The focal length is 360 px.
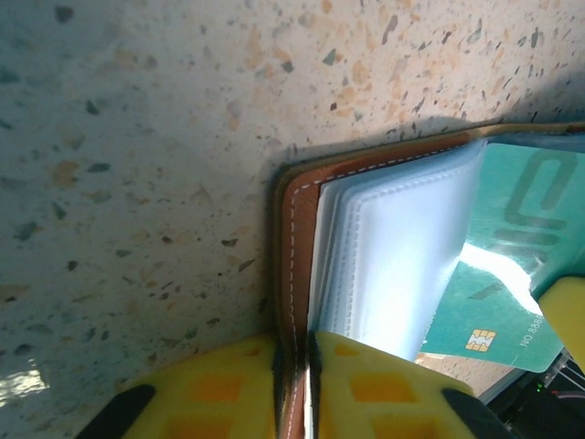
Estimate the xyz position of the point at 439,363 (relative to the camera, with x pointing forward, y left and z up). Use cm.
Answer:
(19.0, -7.9, -7.8)

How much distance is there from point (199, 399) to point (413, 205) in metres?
0.06

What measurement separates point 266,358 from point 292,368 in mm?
15

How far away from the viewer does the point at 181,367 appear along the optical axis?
0.228ft

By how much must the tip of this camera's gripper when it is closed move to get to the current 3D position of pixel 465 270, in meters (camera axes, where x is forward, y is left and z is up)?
(0.022, -0.055, 0.018)

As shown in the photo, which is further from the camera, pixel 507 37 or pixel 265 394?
pixel 507 37

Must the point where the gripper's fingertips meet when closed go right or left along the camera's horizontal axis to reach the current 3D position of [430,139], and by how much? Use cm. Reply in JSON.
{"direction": "right", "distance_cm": 3.2}

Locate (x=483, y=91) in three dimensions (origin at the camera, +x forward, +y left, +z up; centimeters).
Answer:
(9.1, -4.9, 3.3)

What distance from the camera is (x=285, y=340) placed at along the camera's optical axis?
0.08 m

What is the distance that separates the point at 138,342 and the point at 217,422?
0.073ft

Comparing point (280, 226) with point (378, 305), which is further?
point (378, 305)

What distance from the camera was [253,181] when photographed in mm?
64

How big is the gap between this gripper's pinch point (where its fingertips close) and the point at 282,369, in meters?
0.01

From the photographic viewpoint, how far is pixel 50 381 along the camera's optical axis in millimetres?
60

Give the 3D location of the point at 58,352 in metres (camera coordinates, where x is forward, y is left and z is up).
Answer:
(0.058, 0.039, -0.022)

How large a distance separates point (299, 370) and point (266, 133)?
59 millimetres

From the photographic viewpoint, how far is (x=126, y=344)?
0.215 feet

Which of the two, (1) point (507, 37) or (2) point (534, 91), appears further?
(2) point (534, 91)

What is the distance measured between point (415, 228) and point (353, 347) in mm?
31

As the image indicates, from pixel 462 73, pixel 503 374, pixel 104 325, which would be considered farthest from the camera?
pixel 503 374

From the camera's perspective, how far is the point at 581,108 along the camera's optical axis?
0.13m

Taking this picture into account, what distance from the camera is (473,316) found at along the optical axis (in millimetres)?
128

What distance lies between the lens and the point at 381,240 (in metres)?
0.08

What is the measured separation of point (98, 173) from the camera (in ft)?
0.16

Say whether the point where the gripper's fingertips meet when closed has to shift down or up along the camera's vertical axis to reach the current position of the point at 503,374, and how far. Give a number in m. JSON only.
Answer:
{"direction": "down", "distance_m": 0.111}

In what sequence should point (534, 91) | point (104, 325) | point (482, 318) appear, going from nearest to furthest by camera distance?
1. point (104, 325)
2. point (534, 91)
3. point (482, 318)

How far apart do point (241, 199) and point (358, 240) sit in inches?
1.02
